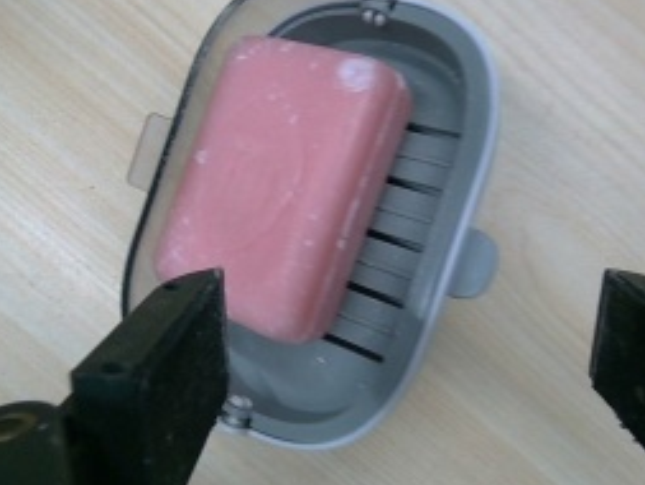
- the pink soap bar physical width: 59 mm
